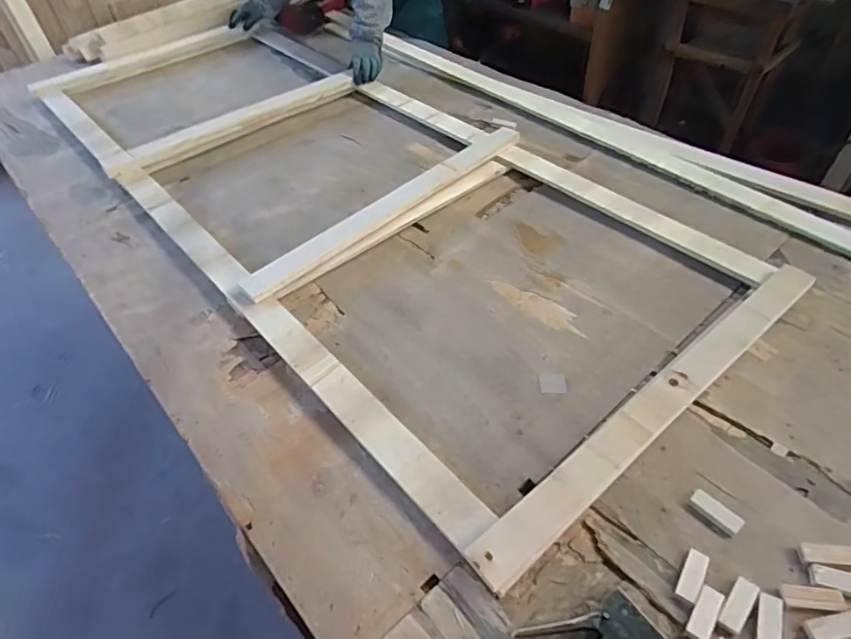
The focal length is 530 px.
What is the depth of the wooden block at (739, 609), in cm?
62.0
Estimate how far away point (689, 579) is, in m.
0.64
